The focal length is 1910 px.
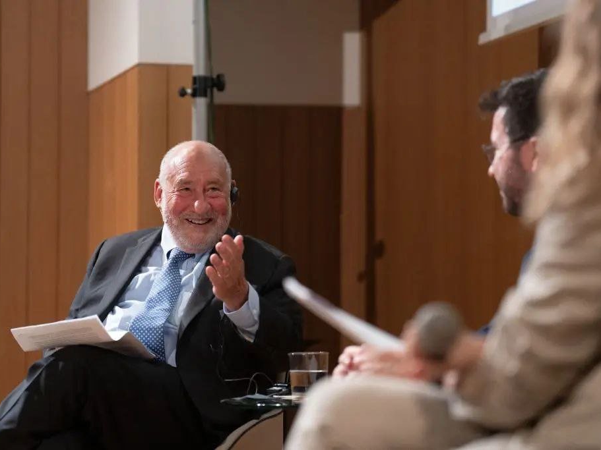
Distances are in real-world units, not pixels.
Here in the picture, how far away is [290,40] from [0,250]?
176cm

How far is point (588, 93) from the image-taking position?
2.46 m

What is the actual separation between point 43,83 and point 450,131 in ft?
8.60

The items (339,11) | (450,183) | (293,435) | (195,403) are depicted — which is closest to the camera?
(293,435)

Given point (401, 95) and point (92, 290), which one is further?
point (401, 95)

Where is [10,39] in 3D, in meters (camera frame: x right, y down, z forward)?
(-1.41, -0.91, 9.34)

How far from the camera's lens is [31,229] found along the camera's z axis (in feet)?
30.8

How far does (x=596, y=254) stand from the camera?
7.57 ft

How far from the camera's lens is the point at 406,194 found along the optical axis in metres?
8.36

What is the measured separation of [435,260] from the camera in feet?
25.7

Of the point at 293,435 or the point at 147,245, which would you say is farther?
the point at 147,245

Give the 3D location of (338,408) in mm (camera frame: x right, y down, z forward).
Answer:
(54, 266, 2757)

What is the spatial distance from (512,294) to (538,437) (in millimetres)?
188

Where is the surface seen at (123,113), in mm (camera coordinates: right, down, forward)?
(-785, -493, 8460)

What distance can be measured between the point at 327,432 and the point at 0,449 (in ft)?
7.96

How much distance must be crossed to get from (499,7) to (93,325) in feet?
7.71

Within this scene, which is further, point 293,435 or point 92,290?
point 92,290

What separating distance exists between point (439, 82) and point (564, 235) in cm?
548

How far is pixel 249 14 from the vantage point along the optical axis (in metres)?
8.81

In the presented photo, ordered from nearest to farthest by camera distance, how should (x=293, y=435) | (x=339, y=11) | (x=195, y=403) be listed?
(x=293, y=435)
(x=195, y=403)
(x=339, y=11)

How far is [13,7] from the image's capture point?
937cm

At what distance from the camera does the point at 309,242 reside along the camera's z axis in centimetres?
912

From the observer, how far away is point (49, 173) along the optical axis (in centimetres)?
940
